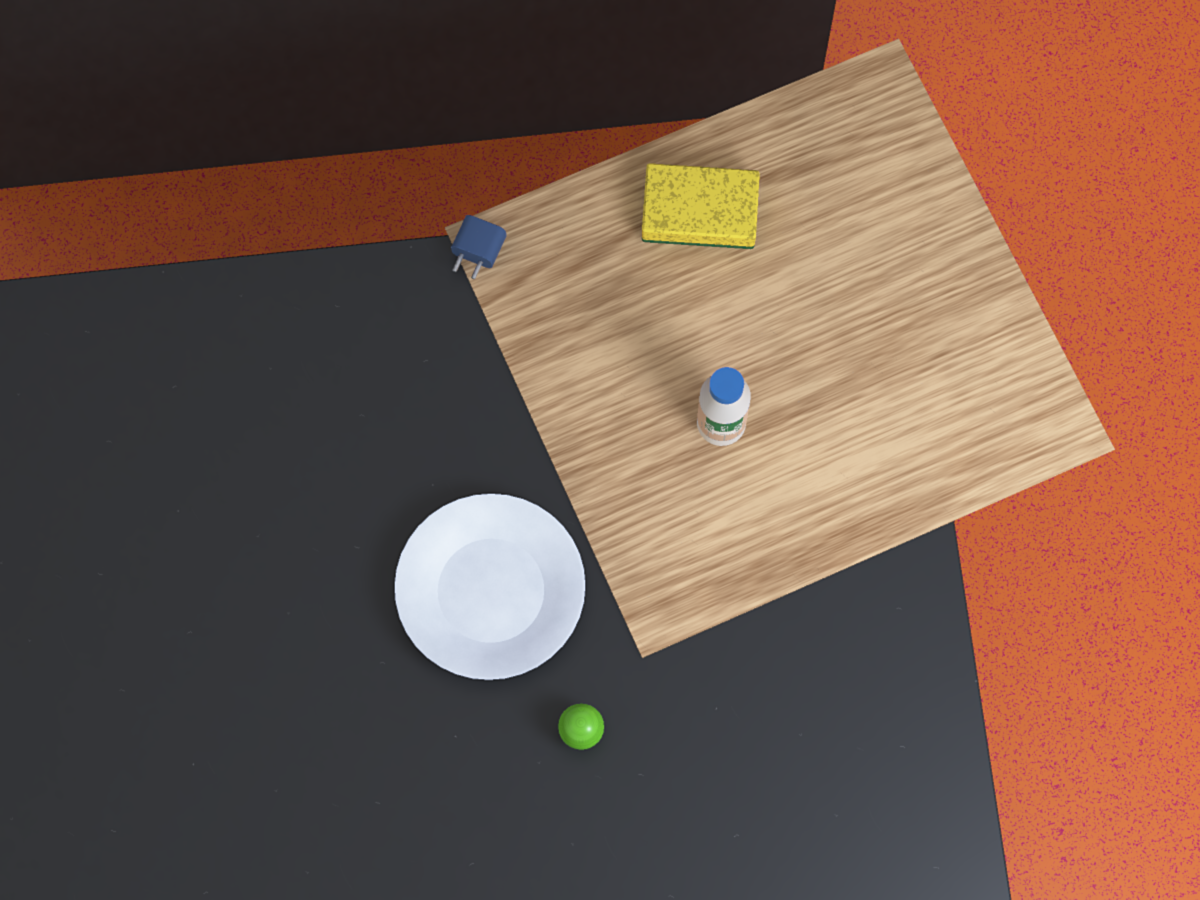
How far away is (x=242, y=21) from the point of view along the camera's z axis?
8.739 ft

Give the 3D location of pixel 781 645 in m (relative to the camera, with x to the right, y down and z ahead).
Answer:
(0.162, 0.174, 2.241)

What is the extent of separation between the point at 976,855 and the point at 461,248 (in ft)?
2.351

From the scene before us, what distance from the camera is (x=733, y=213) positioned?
91.48 inches

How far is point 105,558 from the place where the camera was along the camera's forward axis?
2.266 metres

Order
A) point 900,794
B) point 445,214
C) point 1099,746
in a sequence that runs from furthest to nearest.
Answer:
point 445,214 → point 1099,746 → point 900,794

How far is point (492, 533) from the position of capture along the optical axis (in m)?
2.265

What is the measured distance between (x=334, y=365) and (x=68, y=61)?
614mm

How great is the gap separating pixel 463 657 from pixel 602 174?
1.576ft

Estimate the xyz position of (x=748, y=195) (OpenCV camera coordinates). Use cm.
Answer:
(13.7, -23.5, 232.9)

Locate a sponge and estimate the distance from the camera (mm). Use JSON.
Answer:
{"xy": [700, 206], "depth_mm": 2326}

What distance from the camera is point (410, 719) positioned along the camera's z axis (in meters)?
2.224

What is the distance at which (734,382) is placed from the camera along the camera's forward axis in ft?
7.176

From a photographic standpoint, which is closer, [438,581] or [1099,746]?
[438,581]

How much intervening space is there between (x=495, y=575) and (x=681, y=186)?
40.2 centimetres

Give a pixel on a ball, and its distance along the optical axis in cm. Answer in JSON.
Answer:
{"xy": [581, 726], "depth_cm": 218.2}

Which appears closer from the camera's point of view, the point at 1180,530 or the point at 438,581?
the point at 438,581

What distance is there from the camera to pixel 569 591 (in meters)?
2.240

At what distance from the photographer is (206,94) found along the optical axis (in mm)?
2825
